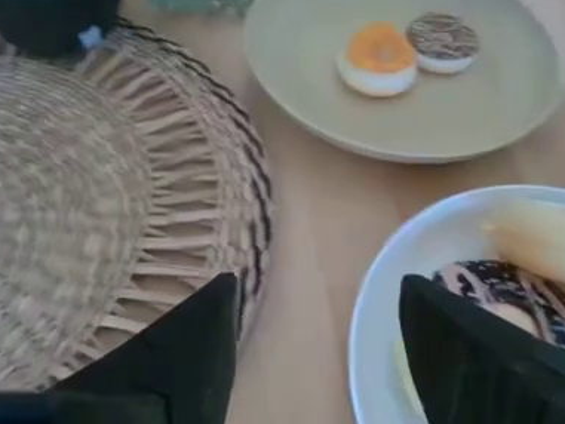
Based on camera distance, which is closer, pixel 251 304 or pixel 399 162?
pixel 251 304

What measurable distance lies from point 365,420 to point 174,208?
141 millimetres

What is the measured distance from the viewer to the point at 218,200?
0.259 metres

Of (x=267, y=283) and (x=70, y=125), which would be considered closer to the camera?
(x=267, y=283)

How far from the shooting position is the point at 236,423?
0.198 meters

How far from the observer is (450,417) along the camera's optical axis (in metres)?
0.081

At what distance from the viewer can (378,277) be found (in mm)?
218

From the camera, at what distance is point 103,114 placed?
29.0cm

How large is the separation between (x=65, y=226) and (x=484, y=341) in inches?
8.77

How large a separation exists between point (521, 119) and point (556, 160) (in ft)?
0.109

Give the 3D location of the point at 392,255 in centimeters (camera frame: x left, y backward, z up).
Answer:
(-5.1, -22.5, -2.0)

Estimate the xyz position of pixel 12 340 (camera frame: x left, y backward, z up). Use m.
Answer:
(0.121, -0.209, -0.058)

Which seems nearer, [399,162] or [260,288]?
[260,288]

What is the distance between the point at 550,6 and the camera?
1.242 ft

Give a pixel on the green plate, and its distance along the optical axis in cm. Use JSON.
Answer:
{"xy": [507, 110], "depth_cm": 29.6}

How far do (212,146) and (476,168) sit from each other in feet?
0.503

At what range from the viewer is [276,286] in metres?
0.234

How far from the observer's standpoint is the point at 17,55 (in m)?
0.316
